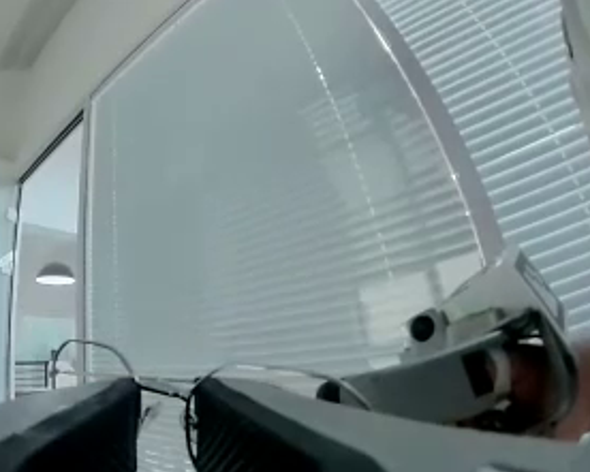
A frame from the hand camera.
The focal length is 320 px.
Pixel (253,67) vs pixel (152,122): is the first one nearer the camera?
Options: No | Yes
Yes

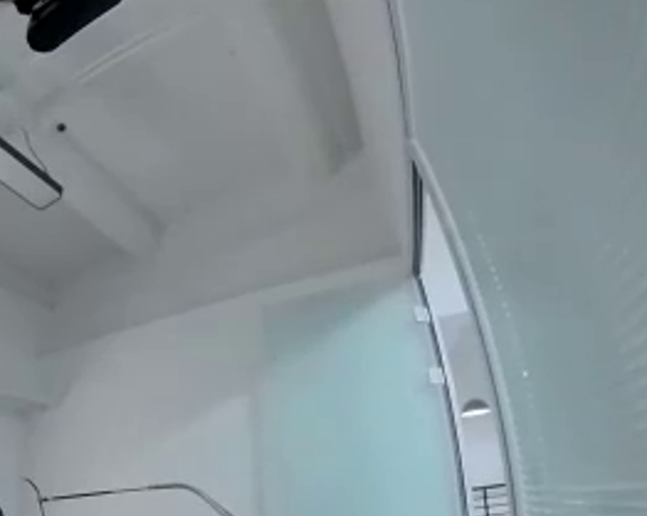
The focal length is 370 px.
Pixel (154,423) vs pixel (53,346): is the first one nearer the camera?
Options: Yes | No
Yes

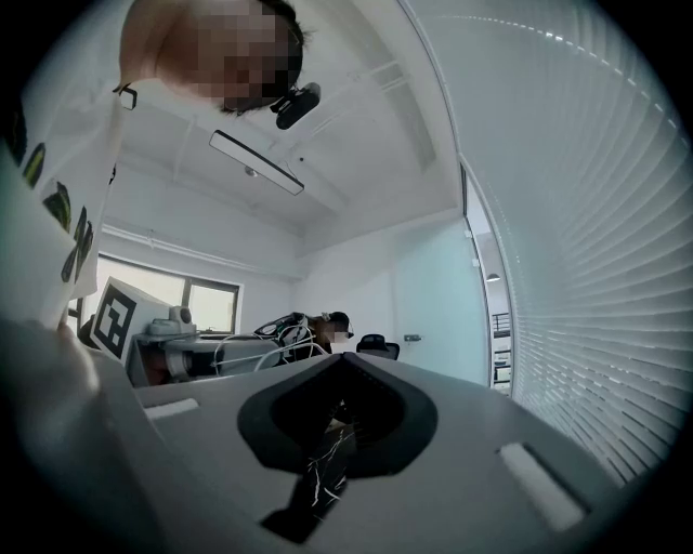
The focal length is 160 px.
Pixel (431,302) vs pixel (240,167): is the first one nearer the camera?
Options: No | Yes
Yes

